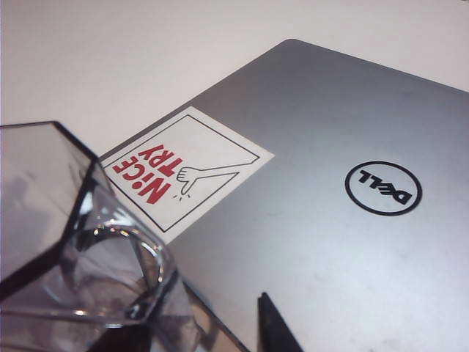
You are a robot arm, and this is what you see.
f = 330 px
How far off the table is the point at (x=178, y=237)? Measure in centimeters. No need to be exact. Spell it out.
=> Two centimetres
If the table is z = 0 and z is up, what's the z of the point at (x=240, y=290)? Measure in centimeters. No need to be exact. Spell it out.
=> Two centimetres
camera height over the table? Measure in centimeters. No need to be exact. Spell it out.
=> Seventeen centimetres
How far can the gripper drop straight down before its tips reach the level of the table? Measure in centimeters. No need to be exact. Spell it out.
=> Eight centimetres
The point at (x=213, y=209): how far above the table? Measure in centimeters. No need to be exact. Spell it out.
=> Two centimetres
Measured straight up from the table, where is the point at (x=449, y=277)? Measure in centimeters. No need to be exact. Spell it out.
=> Two centimetres
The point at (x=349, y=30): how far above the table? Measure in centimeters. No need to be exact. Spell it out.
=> Zero centimetres
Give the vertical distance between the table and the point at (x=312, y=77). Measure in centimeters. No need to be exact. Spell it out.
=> Two centimetres
